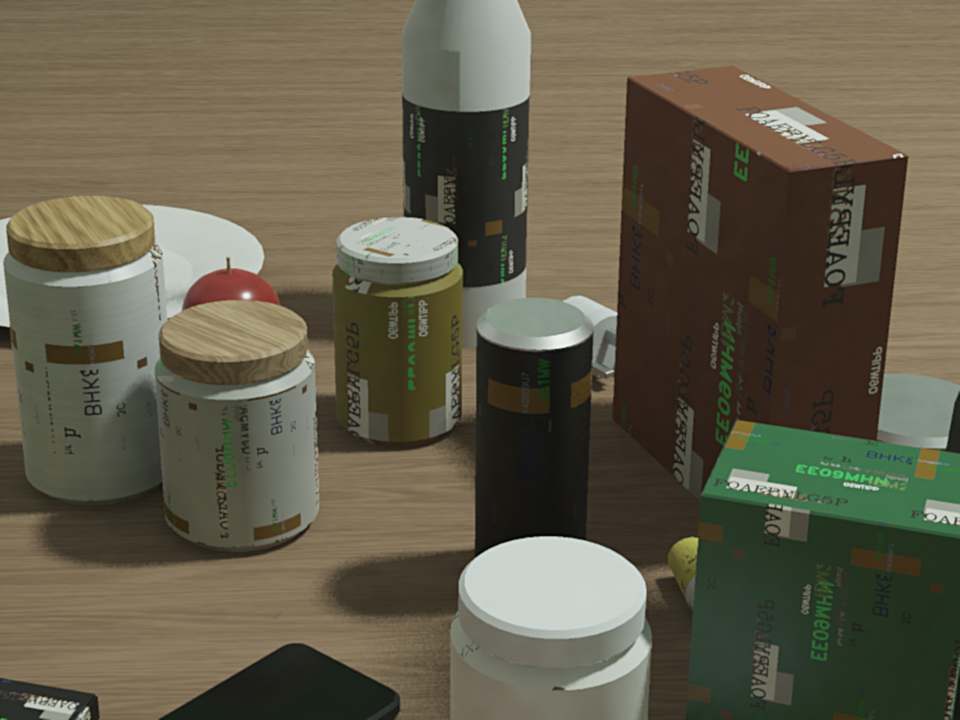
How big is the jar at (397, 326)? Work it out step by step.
Physical size ~ 12.4 cm
Endpoints: (397, 218), (397, 445)
Size in pixels = 445 - 218 = 227 px
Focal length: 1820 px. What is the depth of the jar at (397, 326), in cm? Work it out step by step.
Distance from the camera = focal length * physical size / size in pixels = 1820 * 12.4 / 227 = 99.4 cm
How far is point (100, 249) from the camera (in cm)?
87.6
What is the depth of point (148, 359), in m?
0.912
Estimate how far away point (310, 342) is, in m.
1.121
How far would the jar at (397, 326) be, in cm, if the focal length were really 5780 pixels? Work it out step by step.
Distance from the camera = focal length * physical size / size in pixels = 5780 * 12.4 / 227 = 315.7 cm
